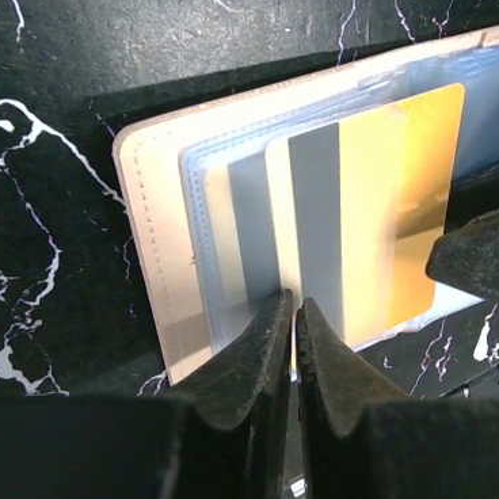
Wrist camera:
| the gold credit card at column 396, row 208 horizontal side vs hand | Right |
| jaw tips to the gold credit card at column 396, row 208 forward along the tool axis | 2 centimetres |
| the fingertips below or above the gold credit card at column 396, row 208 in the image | Below |
